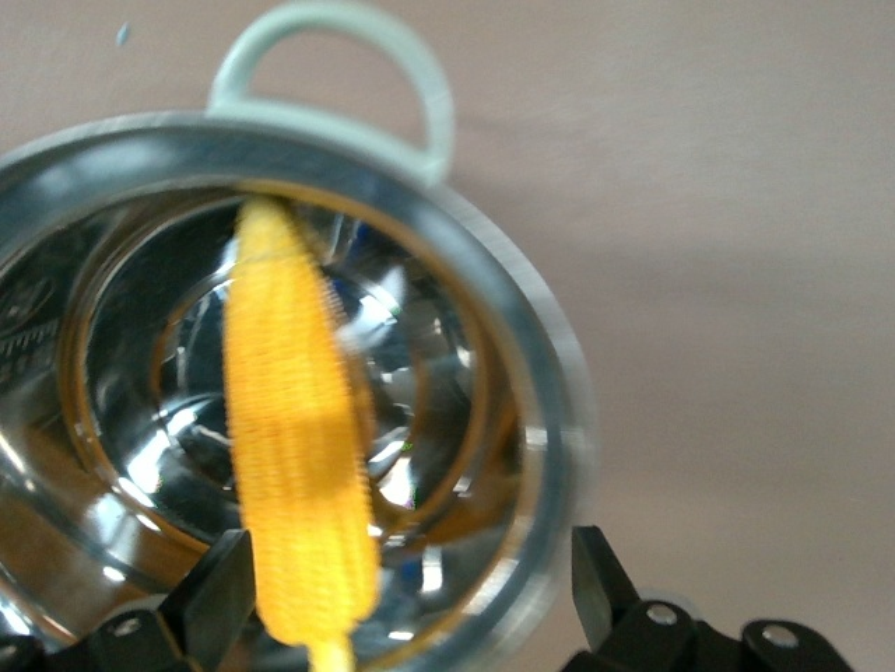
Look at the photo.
How far must the fingertips go to be at the pot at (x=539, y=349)? Use a full sentence.
Distance from the claw tips to the pot is estimated at 7.1 centimeters.
How far must the fingertips go to be at the corn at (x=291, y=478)? Use a full sentence.
Distance from the claw tips to the corn is estimated at 8.2 centimeters.
